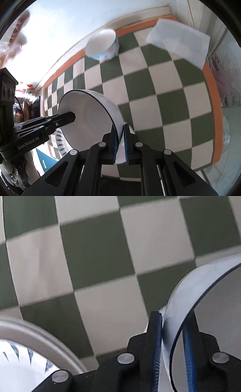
What's the depth of the white plate at x=5, y=370 in this frame (cm)?
About 22.6 centimetres.
How far is pixel x=205, y=354 from me, looking through this camera (cm)?
The depth is 8.2 centimetres.
How far is pixel x=99, y=216 located from pixel x=101, y=212 (cm)?
Roughly 0.6 centimetres.
